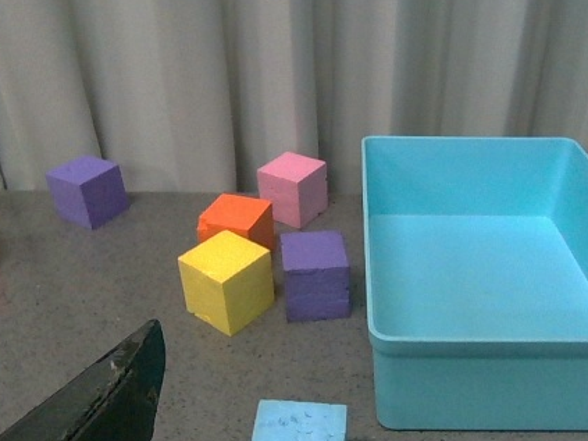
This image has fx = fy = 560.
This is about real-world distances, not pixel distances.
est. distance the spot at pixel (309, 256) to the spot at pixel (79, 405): 42.1cm
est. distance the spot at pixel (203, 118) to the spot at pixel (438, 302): 36.4cm
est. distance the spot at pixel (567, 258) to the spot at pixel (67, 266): 53.6cm
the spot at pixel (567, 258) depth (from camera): 57.1cm
